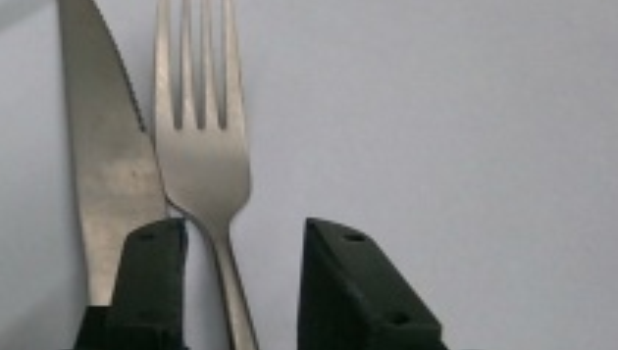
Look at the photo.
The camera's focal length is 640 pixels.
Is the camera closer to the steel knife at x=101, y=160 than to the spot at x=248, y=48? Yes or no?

Yes.

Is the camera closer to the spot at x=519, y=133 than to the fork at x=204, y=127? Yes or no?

No.

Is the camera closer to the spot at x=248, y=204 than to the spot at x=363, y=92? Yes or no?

Yes.

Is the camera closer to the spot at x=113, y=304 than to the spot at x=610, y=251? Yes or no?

Yes.

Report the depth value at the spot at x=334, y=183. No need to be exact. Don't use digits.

Seventeen centimetres.

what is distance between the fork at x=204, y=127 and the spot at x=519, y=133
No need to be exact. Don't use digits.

Nine centimetres.

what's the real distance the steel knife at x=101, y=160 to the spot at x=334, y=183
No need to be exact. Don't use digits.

Six centimetres.

